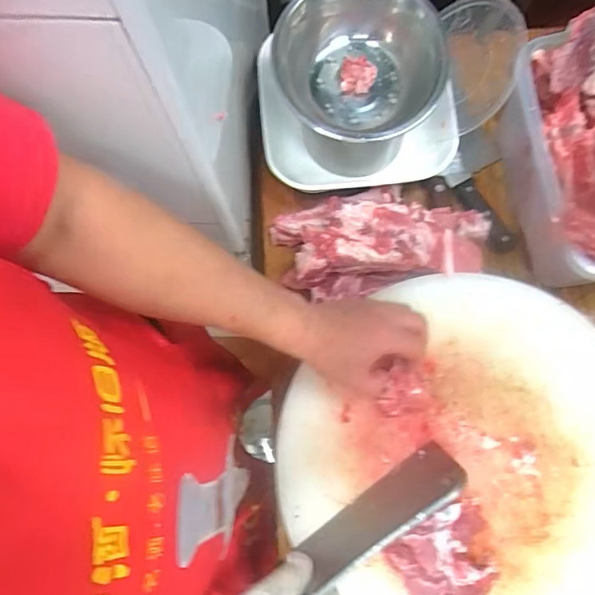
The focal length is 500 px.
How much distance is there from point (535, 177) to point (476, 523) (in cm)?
41.6

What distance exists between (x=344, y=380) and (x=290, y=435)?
91 mm

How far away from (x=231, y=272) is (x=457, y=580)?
1.212 ft

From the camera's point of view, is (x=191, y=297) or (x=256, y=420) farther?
(x=256, y=420)

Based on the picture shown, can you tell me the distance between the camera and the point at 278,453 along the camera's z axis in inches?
20.88

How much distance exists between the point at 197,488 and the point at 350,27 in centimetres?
52.9

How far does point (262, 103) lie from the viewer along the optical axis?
2.182 feet

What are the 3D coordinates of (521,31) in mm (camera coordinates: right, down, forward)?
(282, -333, 621)

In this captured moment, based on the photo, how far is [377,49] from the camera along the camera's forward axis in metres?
0.605

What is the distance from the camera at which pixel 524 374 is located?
21.69 inches

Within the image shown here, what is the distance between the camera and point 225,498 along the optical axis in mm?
417

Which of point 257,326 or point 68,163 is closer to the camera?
point 68,163

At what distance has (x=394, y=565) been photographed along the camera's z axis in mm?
490

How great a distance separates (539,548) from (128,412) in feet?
1.483

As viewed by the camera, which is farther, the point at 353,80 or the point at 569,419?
the point at 353,80

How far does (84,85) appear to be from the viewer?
0.332 m

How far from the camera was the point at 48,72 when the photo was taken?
322 millimetres

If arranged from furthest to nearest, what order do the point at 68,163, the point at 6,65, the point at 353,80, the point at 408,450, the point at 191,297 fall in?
the point at 353,80, the point at 408,450, the point at 191,297, the point at 68,163, the point at 6,65

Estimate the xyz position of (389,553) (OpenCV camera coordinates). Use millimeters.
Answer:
(93, 259, 490)

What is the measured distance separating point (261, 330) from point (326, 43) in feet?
1.186

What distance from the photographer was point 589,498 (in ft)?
1.694

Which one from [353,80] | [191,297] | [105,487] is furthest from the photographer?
[353,80]

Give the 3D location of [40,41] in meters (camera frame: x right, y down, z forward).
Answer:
(-0.149, -0.148, 0.299)
